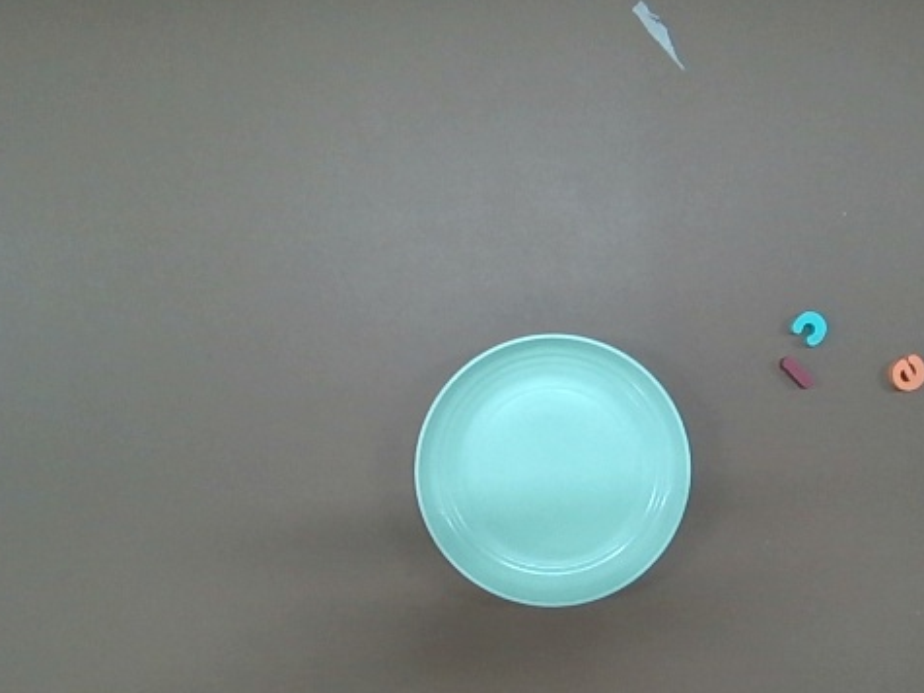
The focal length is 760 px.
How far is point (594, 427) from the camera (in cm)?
55.4
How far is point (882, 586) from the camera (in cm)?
58.2
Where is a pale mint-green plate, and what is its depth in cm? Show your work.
Pixel: (555, 452)
Edges: (415, 471), (689, 471)
Size in the image = 689 - 415 = 274 px
Actual size ≈ 19.6 cm
Depth = focal length * actual size / size in the image = 760 * 19.6 / 274 = 54.4 cm
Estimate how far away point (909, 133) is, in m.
0.535
